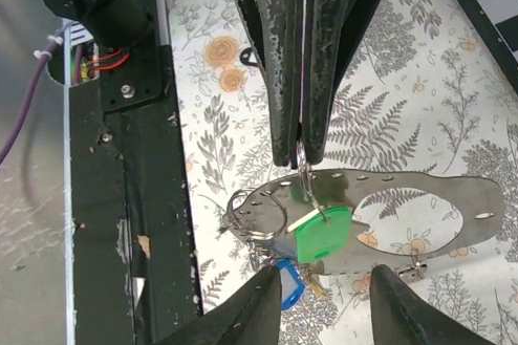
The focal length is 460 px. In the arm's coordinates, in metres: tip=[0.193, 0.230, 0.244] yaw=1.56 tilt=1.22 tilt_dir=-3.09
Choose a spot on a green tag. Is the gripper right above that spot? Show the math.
Green tag: at (321, 235)
Going straight down, the gripper lands at: (376, 337)
Gap right in the image ~ -0.003 m
Gap up in the image ~ 0.017 m
Image right, in the arm's axes = (cos(yaw), sin(yaw)) = (cos(1.56), sin(1.56)) = (0.011, 1.000)
Image up, in the arm's axes = (-sin(yaw), cos(yaw)) = (-1.000, 0.011)
Move = gap right * image right + gap up * image up = -0.003 * (0.011, 1.000) + 0.017 * (-1.000, 0.011) = (-0.017, -0.003) m
Target = tip + move = (0.193, 0.230) + (-0.017, -0.003) = (0.176, 0.227) m
Distance to move = sqrt((-0.017)**2 + (-0.003)**2) = 0.017 m
Lined up (within 0.02 m)? 0.017 < 0.02, so yes
